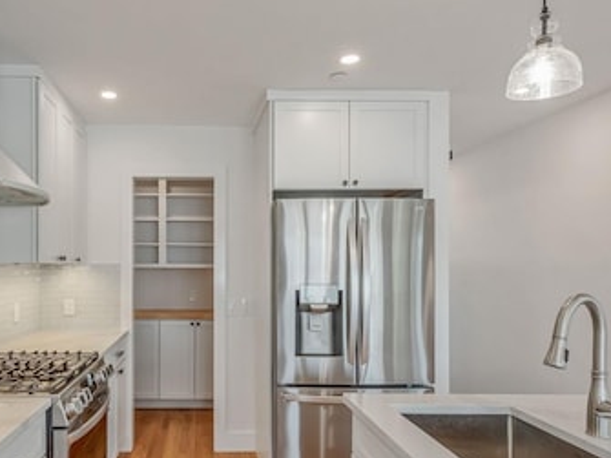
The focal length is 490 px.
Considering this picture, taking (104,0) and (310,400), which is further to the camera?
(310,400)

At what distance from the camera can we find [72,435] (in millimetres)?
1560

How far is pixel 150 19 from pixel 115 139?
163 centimetres

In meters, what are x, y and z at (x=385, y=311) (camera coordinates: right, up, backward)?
(0.43, -0.48, -2.95)

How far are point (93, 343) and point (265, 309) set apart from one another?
1.07 metres

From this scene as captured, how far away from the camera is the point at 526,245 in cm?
413

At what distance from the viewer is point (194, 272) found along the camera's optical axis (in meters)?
5.08

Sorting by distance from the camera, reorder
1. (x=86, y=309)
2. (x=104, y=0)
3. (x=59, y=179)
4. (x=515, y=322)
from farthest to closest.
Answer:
(x=515, y=322)
(x=86, y=309)
(x=59, y=179)
(x=104, y=0)

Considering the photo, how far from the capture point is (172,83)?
2789 mm

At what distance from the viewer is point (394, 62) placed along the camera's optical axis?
278 cm

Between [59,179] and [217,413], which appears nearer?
[59,179]

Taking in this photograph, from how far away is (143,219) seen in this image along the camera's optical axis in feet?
15.5

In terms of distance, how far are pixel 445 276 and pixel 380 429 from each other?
1.84 m

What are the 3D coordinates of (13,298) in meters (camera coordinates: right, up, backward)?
(-1.78, -0.42, -2.68)

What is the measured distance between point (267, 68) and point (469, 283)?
2.97 meters

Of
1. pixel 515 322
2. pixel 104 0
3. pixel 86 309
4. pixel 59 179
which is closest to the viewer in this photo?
pixel 104 0

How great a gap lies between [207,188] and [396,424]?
12.9 ft

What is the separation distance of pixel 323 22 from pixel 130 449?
306 cm

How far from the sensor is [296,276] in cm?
288

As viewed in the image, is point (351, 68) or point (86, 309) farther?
point (86, 309)

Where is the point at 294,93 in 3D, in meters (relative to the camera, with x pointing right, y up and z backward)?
(-0.10, 0.80, -3.08)

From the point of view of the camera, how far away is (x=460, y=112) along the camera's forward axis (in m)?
3.77

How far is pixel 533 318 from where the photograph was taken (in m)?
3.98
